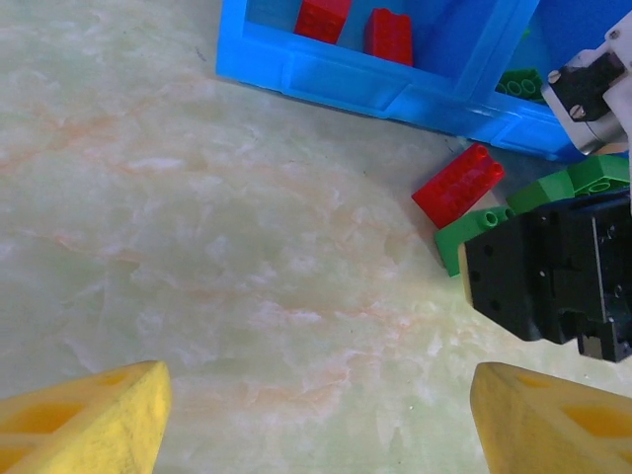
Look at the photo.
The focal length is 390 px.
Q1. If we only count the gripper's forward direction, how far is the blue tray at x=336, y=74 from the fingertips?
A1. 17.7 cm

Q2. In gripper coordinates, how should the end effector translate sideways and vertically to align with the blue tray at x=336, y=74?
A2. right by 0.7 cm and up by 4.5 cm

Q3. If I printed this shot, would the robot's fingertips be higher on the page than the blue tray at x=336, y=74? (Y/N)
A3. N

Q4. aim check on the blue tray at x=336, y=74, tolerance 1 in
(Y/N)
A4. N

